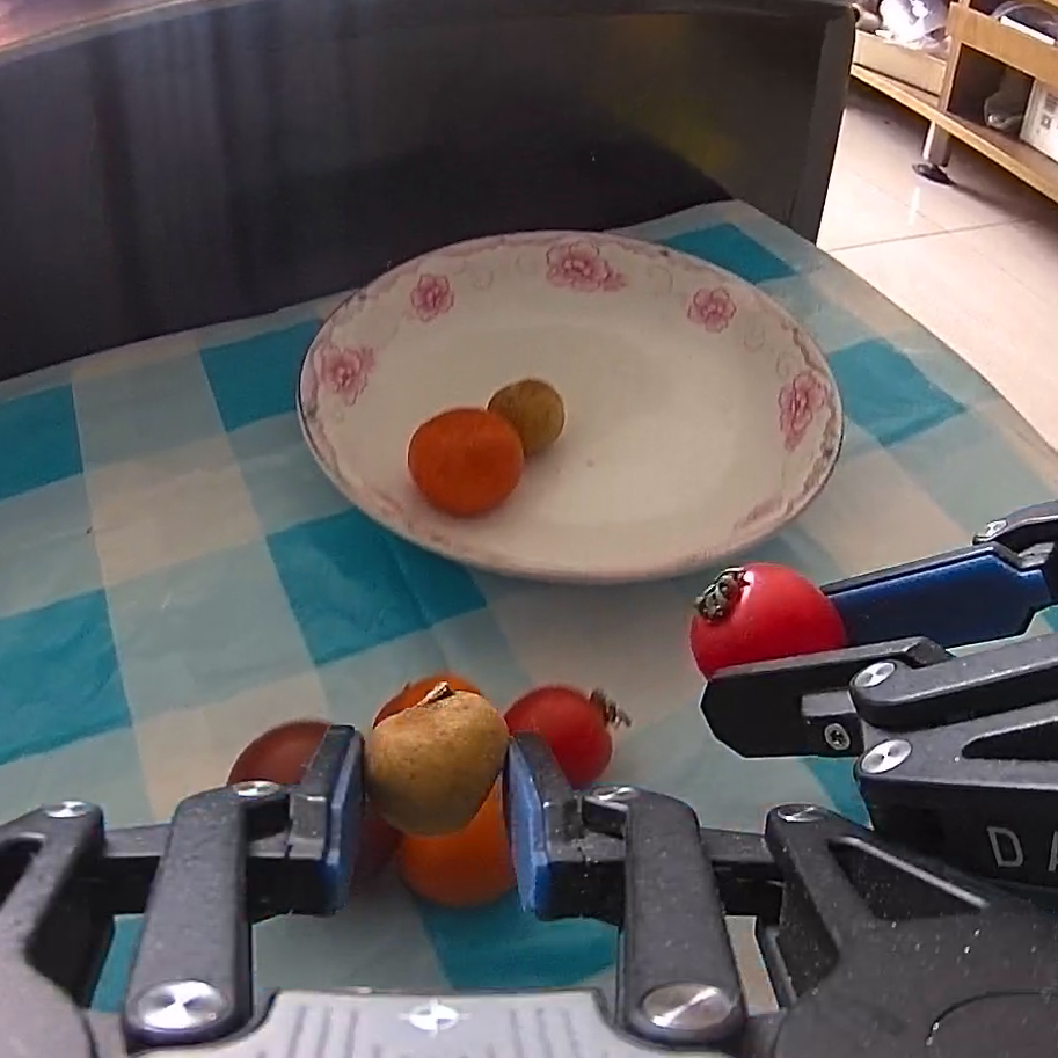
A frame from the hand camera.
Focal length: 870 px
the small brown pear-like fruit at 433,756 breadth (metres)	0.02
3D distance between the tomato at 774,614 and the small brown kiwi-like fruit at 530,406 (metres)	0.14
the small brown pear-like fruit at 433,756/the white flowered plate farther from lens	white flowered plate
